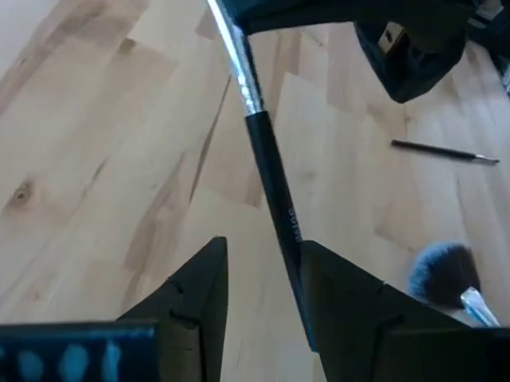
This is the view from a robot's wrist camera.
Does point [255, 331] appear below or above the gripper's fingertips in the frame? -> below
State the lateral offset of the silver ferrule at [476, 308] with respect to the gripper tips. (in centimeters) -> right 15cm
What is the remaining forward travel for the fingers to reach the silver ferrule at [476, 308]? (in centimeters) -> 9cm
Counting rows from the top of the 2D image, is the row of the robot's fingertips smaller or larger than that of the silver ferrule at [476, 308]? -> smaller
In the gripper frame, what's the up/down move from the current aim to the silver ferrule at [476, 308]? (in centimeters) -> down 9cm
